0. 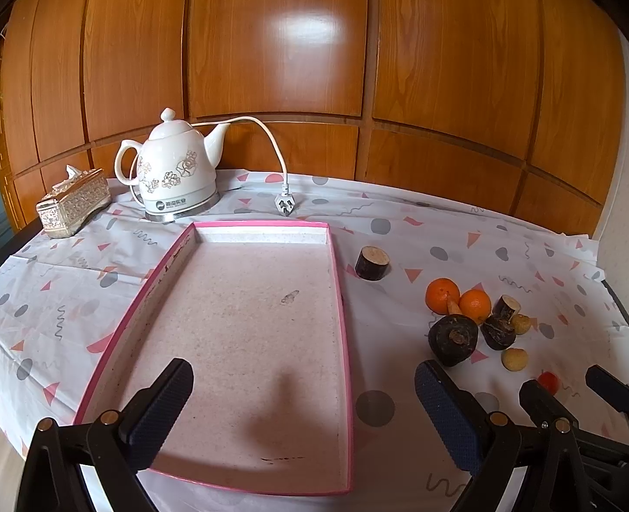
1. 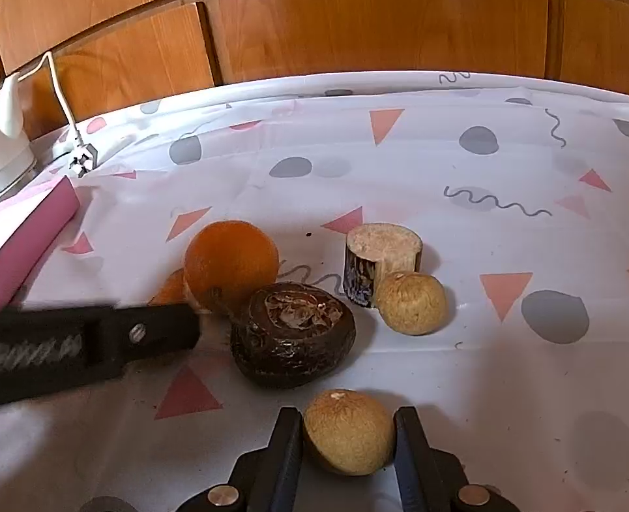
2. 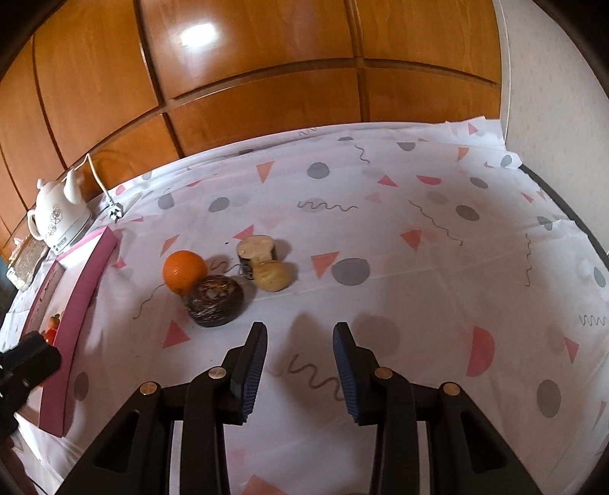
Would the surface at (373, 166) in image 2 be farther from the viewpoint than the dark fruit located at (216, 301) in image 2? yep
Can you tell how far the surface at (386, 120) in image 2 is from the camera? 38.5 cm.
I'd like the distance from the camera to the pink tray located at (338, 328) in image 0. Its depth is about 21.1 cm.
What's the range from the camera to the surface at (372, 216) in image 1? The camera is 22.3 cm from the surface at (372, 216) in image 1.
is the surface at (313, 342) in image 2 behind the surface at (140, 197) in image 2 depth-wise nope
